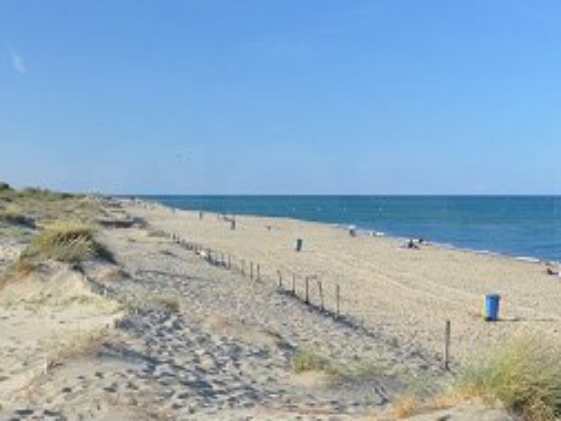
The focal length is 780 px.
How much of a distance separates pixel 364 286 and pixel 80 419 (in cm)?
2477

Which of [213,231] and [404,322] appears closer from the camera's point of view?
[404,322]

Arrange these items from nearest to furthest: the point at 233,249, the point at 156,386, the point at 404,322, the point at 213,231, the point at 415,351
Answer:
the point at 156,386
the point at 415,351
the point at 404,322
the point at 233,249
the point at 213,231

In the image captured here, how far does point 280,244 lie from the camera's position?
54.8 m

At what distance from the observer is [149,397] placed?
33.8 ft

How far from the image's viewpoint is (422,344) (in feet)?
66.4

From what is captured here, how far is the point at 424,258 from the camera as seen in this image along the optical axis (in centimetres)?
4771

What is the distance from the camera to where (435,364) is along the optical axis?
672 inches

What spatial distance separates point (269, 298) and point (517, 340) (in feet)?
51.0

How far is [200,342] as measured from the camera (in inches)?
597

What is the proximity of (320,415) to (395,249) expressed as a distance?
44463mm

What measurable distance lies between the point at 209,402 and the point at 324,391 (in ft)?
7.33

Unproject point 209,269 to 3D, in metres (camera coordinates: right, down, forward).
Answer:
(-2.85, 2.34, 30.93)

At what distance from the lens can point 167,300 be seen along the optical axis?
19045 mm

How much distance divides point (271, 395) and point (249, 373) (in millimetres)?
1479

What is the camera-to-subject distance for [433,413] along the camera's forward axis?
8.73 metres

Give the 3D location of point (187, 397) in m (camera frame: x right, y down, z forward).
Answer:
(-1.30, 2.60, 10.82)

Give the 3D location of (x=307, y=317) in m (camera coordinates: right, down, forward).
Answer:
(0.68, 2.91, 21.28)

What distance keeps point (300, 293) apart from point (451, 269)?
14402mm

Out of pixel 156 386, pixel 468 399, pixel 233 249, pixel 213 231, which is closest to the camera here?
pixel 468 399

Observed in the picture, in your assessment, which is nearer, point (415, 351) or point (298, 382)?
point (298, 382)

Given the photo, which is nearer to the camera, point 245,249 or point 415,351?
point 415,351

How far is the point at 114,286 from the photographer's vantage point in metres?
21.0
